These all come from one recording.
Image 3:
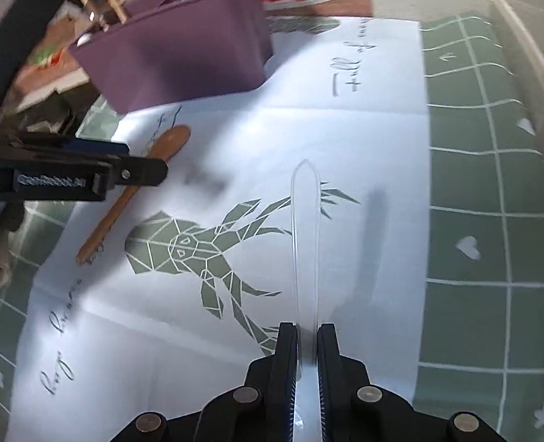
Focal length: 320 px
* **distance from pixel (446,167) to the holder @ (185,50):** 8.9 in
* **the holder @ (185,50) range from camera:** 9.4 in
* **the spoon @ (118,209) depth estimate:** 9.5 in
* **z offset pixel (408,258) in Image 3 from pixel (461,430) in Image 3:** 4.4 in
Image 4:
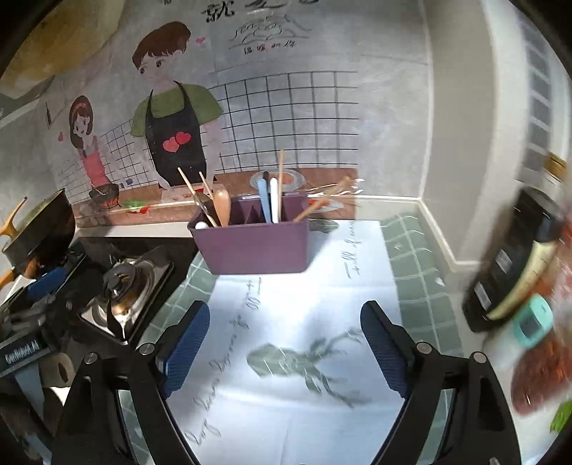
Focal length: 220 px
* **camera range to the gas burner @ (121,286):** 13.4 in
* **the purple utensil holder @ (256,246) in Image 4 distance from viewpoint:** 13.1 in
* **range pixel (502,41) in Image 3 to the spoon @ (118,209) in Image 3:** 15.2 in
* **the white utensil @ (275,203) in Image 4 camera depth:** 13.9 in
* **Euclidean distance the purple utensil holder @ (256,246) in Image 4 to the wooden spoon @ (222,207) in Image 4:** 3.4 in
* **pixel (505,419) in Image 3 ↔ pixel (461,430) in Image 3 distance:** 3.7 in
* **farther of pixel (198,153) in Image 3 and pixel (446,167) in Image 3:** pixel (198,153) in Image 3
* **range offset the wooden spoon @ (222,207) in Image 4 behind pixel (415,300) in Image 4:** 2.3 in
